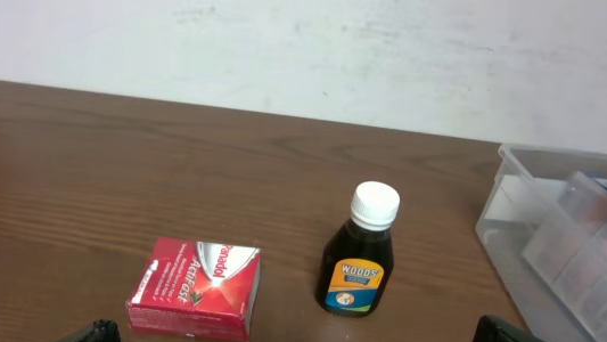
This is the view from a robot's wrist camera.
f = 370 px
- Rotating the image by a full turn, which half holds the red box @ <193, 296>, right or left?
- Left.
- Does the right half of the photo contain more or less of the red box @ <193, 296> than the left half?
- Less.
